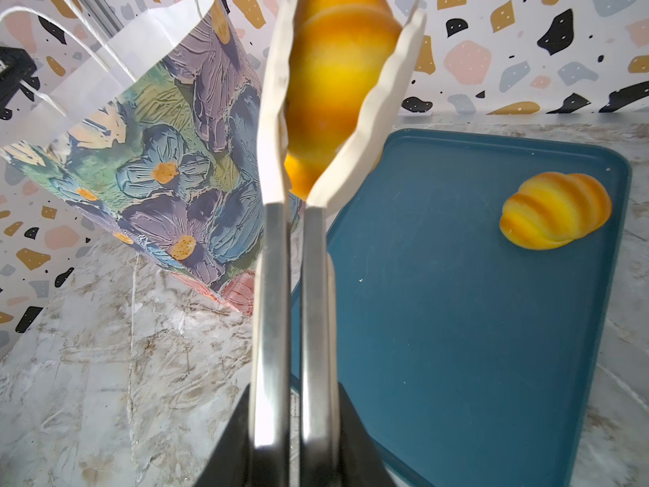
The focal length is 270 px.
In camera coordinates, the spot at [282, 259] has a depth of 7.3 cm.
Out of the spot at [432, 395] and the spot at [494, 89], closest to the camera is the spot at [432, 395].
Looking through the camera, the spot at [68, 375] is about 39.6 cm away.
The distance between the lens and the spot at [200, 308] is 39.1 cm.
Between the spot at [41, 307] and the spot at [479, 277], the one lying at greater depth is the spot at [41, 307].
